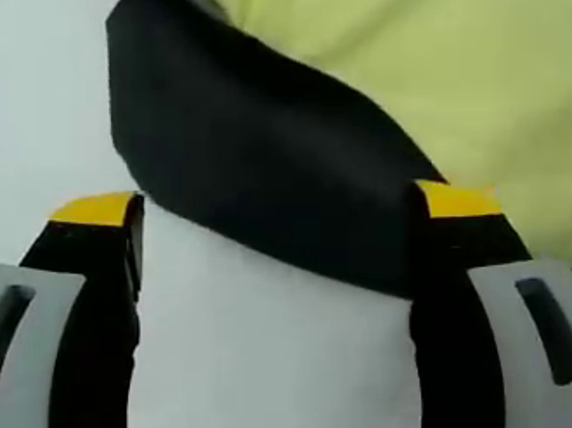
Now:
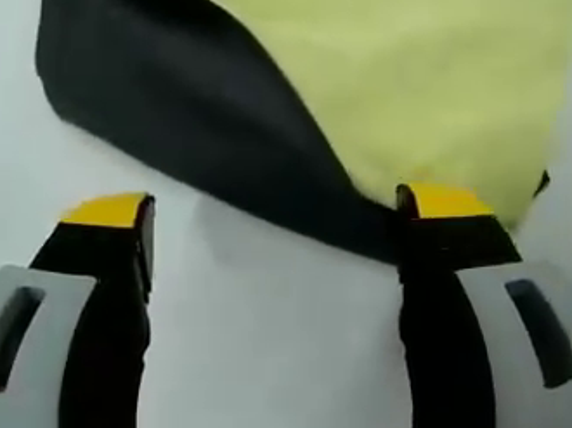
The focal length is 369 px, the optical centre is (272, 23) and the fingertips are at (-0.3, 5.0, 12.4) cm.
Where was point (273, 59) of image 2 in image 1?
[408, 140]
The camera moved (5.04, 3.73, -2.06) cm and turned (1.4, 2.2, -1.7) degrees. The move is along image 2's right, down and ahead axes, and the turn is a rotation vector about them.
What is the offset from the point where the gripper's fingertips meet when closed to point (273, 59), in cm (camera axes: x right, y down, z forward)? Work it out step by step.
In image 1: (408, 140)
Lens distortion: too large to triangulate
Depth ≈ 15.9 cm
Right of the camera = (x - centre x) × depth / focal length = (273 - 272) × 15.9 / 369 = 0.0 cm
Down from the camera = (y - centre y) × depth / focal length = (59 - 23) × 15.9 / 369 = 1.6 cm
Offset = (right, down, depth) - fingertips = (0.0, 1.6, 15.9) - (-0.3, 5.0, 12.4) = (0.3, -3.4, 3.5) cm
Between the fingers? no
